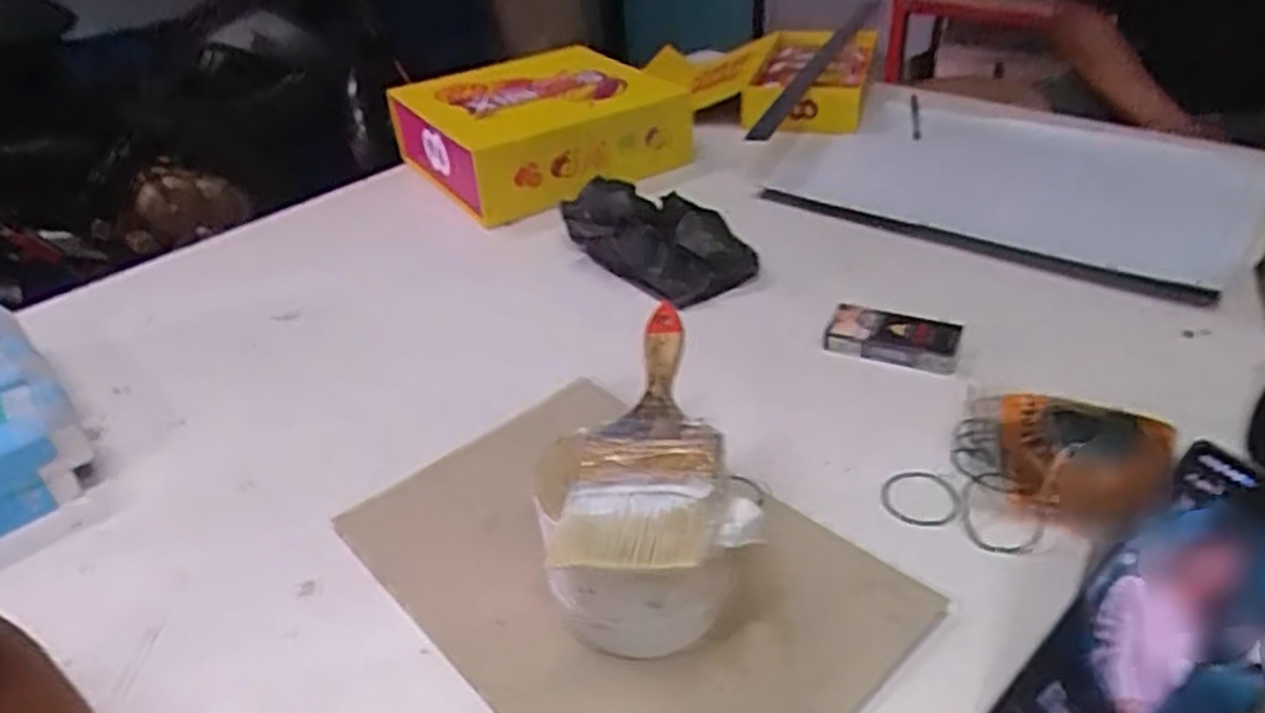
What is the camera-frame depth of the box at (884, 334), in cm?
65.2
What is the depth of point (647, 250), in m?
0.749
